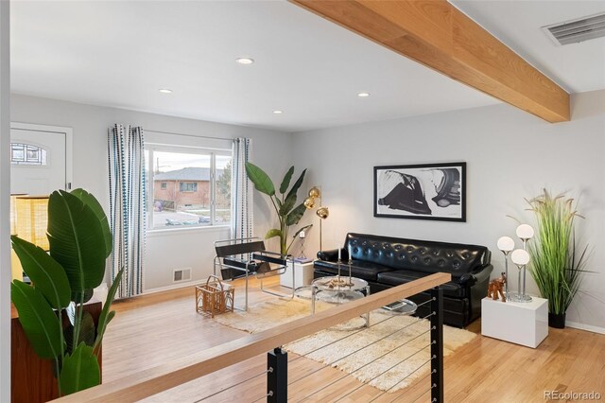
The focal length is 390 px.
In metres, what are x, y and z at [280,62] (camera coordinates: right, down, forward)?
(-0.18, -1.13, 3.18)

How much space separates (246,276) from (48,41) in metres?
3.04

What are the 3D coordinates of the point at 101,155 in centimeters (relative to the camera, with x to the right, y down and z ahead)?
(-256, -58, 498)

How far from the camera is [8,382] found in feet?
2.77

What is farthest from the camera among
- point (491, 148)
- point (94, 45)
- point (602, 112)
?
point (491, 148)

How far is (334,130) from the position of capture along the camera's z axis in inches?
256

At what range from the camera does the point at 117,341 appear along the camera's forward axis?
3.77 m

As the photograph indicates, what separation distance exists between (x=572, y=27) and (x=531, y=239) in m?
2.67

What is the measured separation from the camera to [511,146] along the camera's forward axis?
460 centimetres

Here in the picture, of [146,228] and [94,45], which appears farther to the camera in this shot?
[146,228]

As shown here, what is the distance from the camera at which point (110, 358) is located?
11.2ft

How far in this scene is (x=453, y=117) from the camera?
5082 millimetres

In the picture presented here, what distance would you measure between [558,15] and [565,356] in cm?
283

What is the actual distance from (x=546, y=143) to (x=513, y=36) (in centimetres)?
224

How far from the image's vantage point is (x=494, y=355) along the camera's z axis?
3.46 meters

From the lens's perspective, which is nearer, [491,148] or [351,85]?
[351,85]

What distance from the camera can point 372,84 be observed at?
3852 mm

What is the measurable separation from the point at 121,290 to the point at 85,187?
4.56ft

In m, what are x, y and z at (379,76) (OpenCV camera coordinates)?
(0.70, -1.14, 3.56)

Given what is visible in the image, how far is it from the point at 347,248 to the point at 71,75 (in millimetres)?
4081

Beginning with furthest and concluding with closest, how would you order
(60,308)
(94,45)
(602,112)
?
(602,112) > (94,45) > (60,308)

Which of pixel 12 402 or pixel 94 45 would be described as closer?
pixel 12 402

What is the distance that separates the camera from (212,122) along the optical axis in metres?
6.04
